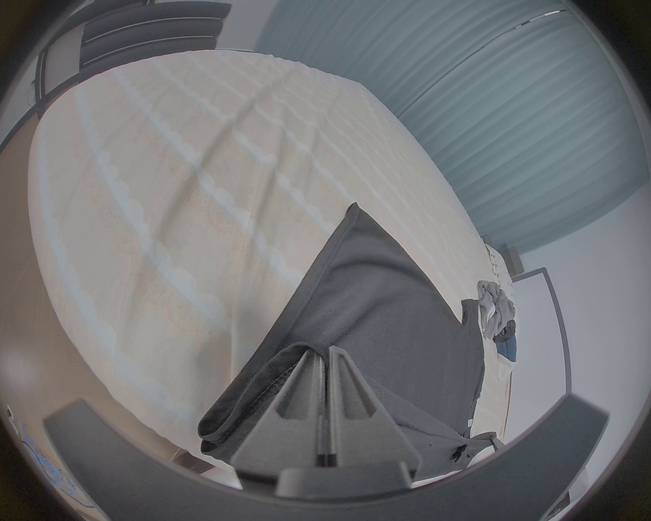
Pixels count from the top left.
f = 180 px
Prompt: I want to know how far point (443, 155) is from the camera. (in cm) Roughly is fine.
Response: roughly 111 cm

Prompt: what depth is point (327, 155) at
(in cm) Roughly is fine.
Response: roughly 26 cm

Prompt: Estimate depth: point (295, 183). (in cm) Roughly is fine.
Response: roughly 20 cm

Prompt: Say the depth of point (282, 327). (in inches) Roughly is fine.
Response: roughly 5 in

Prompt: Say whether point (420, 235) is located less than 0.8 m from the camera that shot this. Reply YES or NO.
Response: YES

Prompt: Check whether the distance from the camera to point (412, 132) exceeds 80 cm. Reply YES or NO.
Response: YES

